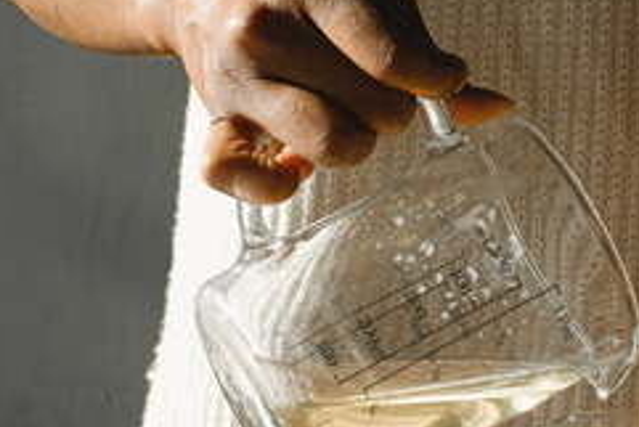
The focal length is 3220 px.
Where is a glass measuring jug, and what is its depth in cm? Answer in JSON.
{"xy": [420, 314], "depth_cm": 103.2}
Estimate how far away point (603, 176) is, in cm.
142.2
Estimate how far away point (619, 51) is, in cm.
142.7
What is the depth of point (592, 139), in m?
1.422
